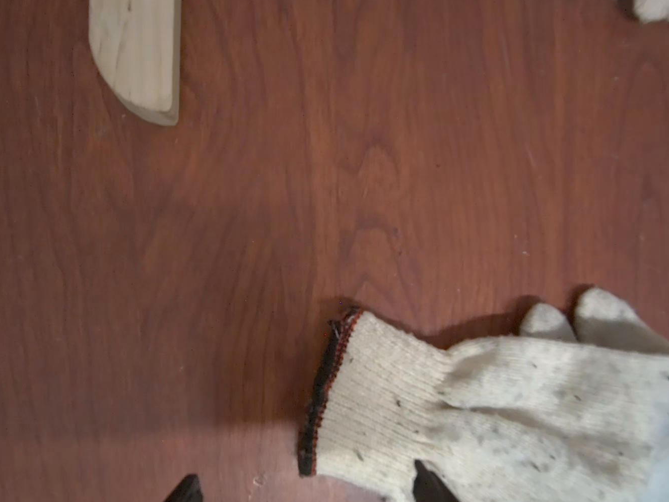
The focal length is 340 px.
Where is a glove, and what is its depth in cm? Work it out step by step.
Pixel: (530, 416)
Endpoints: (317, 375), (650, 455)
Size in the image = sqrt((650 - 317)^2 + (455 - 375)^2) = 342 px
Actual size ≈ 14.2 cm
Depth = focal length * actual size / size in the image = 340 * 14.2 / 342 = 14.1 cm
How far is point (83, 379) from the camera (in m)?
0.143
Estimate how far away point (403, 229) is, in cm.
15.4
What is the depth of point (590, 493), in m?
0.142
